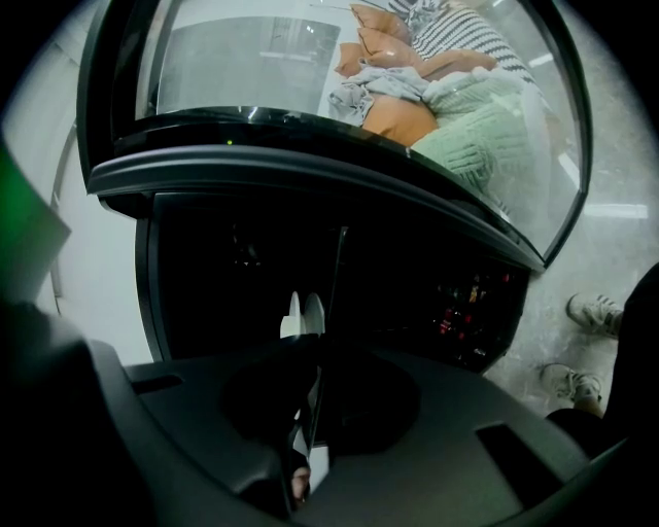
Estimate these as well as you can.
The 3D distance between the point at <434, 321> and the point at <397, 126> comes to 72.4 cm.
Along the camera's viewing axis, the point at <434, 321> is 53.6 cm out.
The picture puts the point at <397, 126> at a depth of 37.8 cm.
